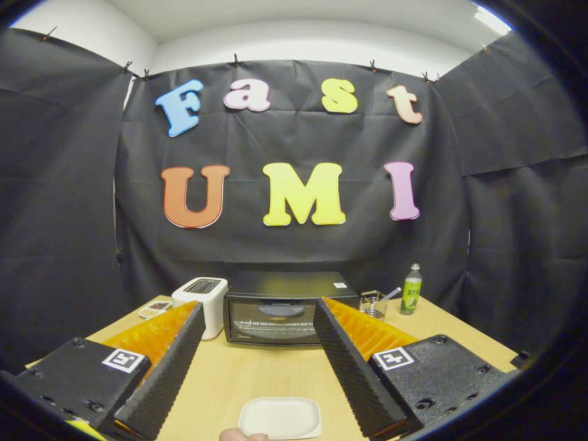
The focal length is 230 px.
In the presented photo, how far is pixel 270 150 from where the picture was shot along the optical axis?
3.237 ft

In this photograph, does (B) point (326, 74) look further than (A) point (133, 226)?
Yes

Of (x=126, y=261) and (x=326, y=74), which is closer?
(x=126, y=261)

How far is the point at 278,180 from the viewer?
0.96 meters

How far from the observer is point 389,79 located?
1.07 meters

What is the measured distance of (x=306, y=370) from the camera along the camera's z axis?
16.95 inches

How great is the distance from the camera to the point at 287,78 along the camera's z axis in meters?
1.02

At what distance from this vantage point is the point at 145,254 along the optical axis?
877 mm

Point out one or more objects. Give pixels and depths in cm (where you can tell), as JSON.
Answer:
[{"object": "black toaster oven", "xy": [278, 309], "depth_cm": 49.9}, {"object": "green bottle", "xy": [410, 290], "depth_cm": 67.1}, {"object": "small dish", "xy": [155, 307], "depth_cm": 65.3}, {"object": "white plate", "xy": [280, 417]}, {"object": "white toaster", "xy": [204, 299]}, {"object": "wire cup", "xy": [373, 304]}]

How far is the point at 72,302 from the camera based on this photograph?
0.55 metres

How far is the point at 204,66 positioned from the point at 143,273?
4.336 ft

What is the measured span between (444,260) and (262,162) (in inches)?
40.50

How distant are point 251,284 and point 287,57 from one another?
54.34 inches

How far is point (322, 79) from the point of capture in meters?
1.03

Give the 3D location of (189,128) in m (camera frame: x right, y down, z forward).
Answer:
(-0.489, -0.510, 0.954)

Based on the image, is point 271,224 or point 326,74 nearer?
point 271,224

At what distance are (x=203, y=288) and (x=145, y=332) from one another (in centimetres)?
57.0

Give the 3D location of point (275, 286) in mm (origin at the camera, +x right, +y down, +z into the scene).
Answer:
(-43, 194, 574)
